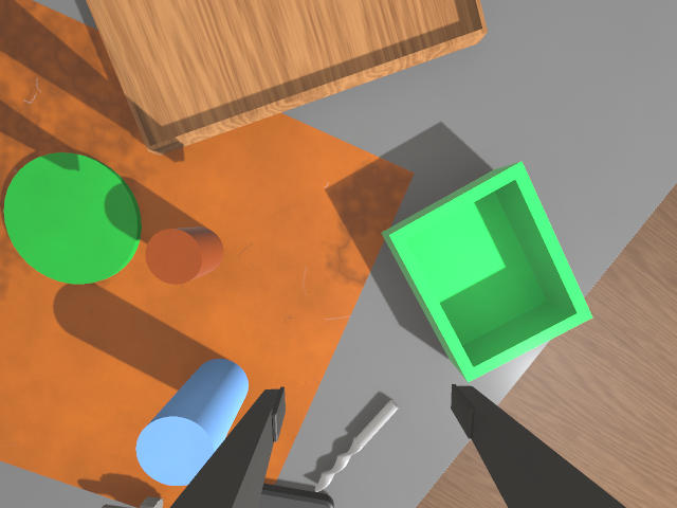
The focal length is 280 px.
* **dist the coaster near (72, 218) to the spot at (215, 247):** 3.9 in
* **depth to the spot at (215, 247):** 7.1 in
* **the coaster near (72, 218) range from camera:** 7.2 in
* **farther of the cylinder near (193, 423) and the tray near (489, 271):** The tray
